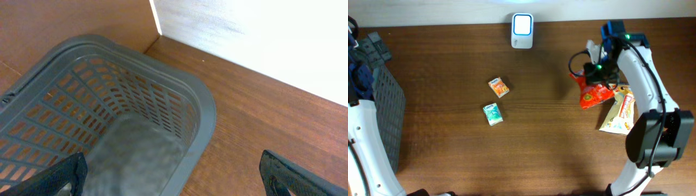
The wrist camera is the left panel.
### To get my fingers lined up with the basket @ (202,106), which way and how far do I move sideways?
Right 3.4 cm

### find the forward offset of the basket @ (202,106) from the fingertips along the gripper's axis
11.8 cm

